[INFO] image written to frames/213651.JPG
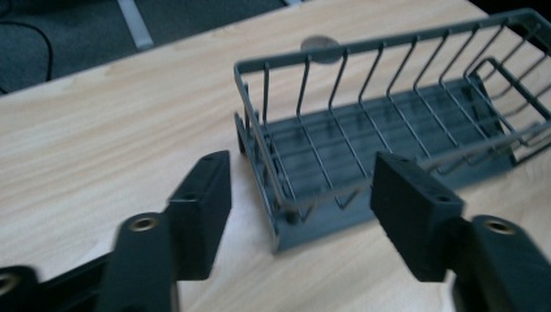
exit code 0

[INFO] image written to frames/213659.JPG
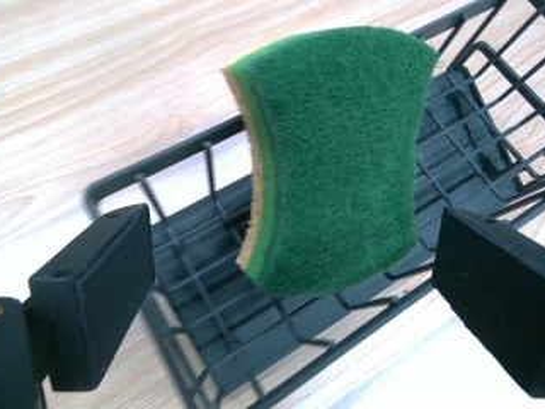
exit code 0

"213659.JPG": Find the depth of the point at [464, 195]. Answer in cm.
23.4
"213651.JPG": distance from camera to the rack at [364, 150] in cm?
23.5
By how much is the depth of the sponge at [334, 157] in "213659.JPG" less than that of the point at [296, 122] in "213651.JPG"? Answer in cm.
10.5
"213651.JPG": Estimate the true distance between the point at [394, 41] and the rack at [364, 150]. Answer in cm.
8.6
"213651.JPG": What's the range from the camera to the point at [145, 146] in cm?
24.7
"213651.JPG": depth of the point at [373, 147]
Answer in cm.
23.7
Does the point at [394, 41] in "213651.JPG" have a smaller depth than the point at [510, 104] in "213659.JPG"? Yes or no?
Yes.
